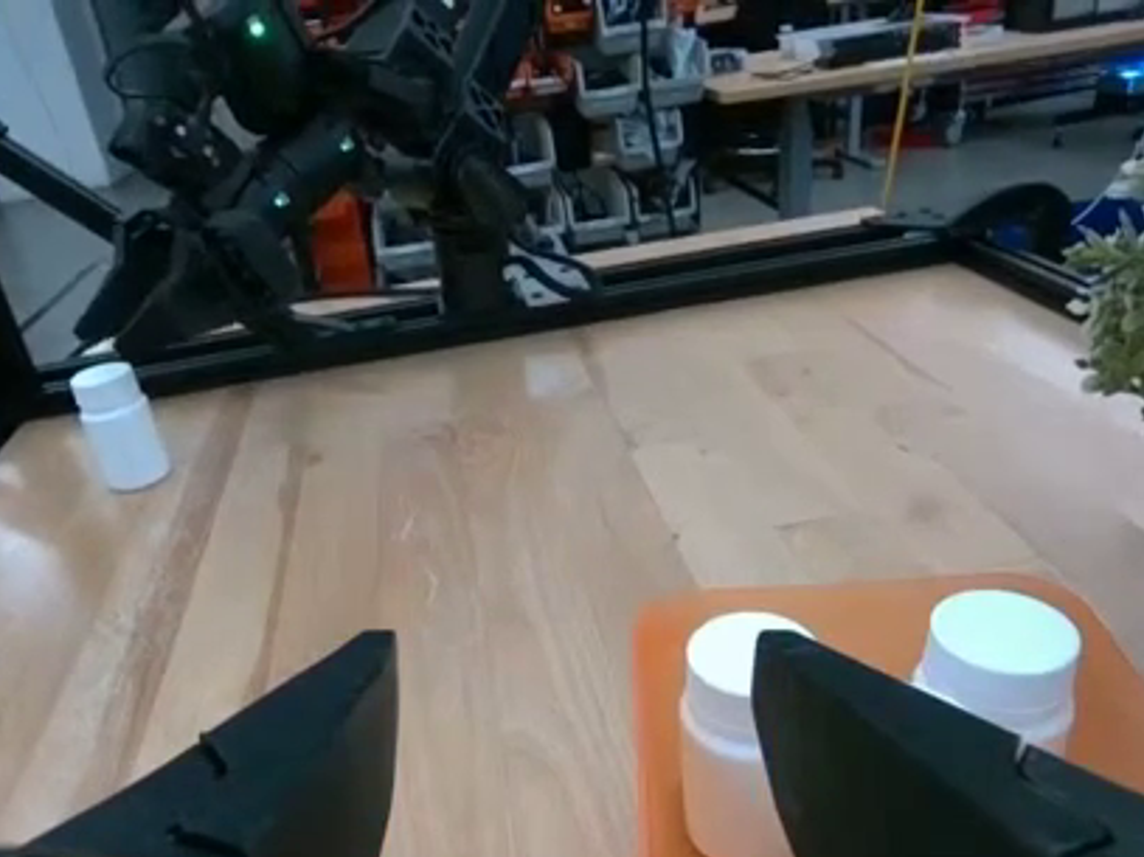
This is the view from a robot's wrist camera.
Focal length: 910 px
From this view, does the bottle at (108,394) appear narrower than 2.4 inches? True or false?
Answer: True.
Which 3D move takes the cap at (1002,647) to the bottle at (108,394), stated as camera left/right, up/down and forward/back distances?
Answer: Left 13.8 inches / up 4.1 inches / forward 11.5 inches.
